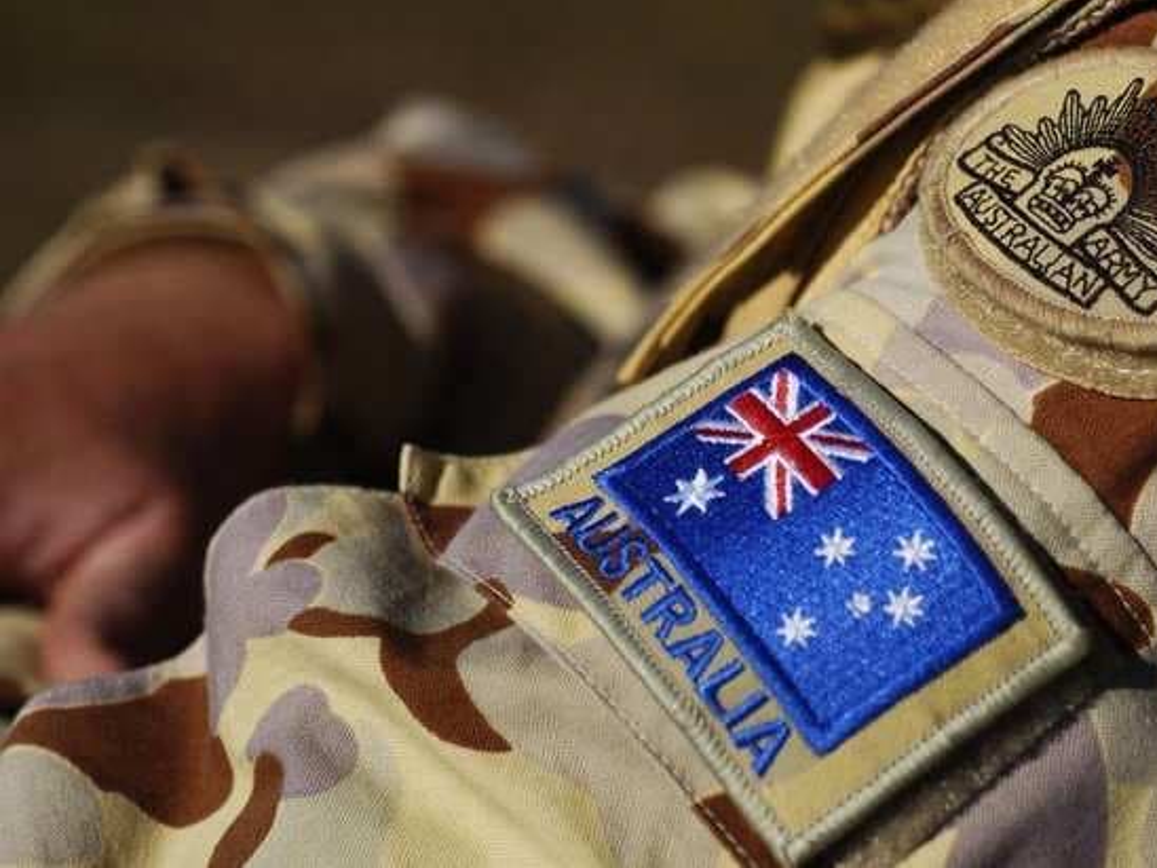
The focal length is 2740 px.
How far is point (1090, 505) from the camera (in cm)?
47.1
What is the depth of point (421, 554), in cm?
51.1
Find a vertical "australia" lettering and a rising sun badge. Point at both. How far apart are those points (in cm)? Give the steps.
Vertical "australia" lettering: pixel (676, 626), depth ≈ 46.6 cm
Rising sun badge: pixel (1094, 195), depth ≈ 48.6 cm
Gap across the image ≈ 10.5 cm
Depth gap = 48.6 − 46.6 = 2.0 cm
Total distance = √(gap across the image² + depth gap²) = √(10.5² + 2.0²) = 10.7 cm
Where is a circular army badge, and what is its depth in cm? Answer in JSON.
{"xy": [1120, 222], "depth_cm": 48.2}
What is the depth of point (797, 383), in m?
0.487
